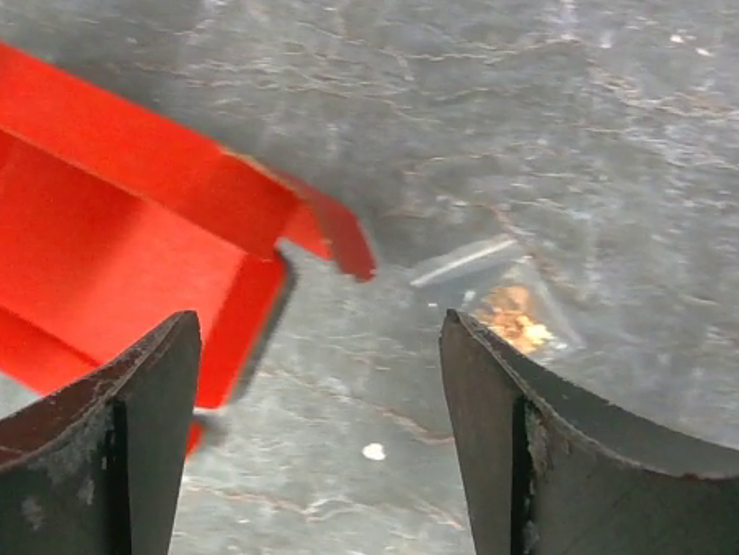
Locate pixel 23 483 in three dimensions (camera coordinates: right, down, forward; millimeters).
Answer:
(-35, 21, 64)

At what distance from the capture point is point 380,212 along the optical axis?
0.25 meters

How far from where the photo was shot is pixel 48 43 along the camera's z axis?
0.27 m

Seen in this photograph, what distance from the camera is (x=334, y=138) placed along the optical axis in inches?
10.05

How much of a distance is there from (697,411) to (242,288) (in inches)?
6.90

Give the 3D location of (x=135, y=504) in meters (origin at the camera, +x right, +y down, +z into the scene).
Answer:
(-0.037, 0.036, 0.100)

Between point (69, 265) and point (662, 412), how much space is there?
241 millimetres

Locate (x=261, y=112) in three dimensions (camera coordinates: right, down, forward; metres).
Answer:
(-0.044, -0.068, 0.258)

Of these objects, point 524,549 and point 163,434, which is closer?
point 524,549

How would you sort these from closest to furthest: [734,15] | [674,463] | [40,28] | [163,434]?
[674,463] < [163,434] < [734,15] < [40,28]

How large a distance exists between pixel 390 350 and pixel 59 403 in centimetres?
16.9

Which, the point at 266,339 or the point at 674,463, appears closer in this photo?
the point at 674,463

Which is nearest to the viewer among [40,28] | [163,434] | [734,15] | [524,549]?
[524,549]

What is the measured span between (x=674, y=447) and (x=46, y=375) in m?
0.25

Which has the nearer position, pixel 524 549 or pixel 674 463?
pixel 674 463

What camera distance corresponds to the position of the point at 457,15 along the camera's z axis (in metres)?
0.25

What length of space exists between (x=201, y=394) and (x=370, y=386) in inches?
2.65

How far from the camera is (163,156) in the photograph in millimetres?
175

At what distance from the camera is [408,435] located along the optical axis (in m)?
0.25

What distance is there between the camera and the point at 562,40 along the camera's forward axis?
246 millimetres

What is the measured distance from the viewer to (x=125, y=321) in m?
0.26

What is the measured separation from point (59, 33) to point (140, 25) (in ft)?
0.12

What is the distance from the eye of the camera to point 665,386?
24.1cm
